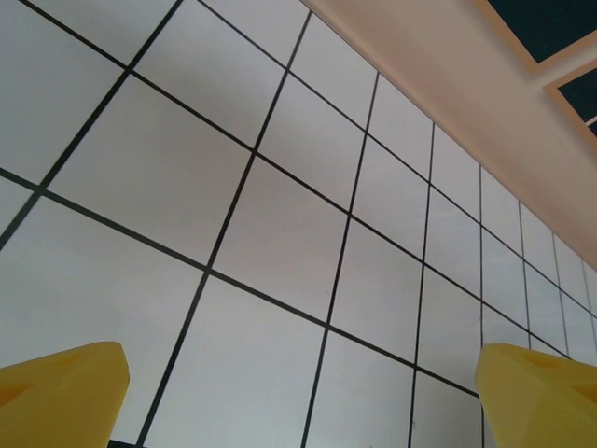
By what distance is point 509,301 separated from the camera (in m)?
0.439

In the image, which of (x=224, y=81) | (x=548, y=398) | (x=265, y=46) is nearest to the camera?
(x=548, y=398)

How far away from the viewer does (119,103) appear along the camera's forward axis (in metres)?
0.231

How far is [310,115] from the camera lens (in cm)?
33.1

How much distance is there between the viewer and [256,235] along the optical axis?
0.260m

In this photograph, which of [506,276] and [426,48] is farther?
[506,276]

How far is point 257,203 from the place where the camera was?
270 millimetres

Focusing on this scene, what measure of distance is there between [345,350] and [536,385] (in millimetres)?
212

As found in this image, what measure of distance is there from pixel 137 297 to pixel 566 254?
652mm

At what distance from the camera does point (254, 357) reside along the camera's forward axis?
9.15 inches

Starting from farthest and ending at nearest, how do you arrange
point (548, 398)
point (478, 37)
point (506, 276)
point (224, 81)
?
point (506, 276)
point (478, 37)
point (224, 81)
point (548, 398)

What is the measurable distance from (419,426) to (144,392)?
0.723 ft

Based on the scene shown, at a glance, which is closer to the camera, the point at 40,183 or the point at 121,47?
the point at 40,183

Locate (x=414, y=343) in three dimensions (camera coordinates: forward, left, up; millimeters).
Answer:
(321, -103, -103)

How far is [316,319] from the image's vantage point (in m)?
0.269

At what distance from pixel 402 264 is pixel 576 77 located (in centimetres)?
30.2

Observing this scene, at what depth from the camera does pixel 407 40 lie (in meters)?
0.420

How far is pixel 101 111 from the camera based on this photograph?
0.730ft

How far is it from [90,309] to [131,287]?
0.022 metres

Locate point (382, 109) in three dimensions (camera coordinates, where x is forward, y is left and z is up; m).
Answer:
(0.401, -0.094, 0.127)

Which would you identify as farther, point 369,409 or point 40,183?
point 369,409

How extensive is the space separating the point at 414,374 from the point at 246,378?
0.521 feet

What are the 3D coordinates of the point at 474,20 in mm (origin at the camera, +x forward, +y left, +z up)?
(385, -187, 217)
